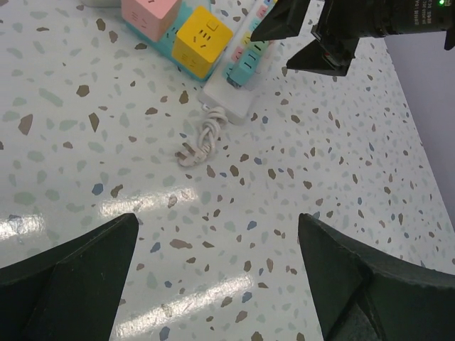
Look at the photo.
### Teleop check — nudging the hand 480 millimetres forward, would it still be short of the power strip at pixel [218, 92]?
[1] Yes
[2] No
[2] No

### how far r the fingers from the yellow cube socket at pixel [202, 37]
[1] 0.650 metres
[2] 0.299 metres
[2] 0.299 metres

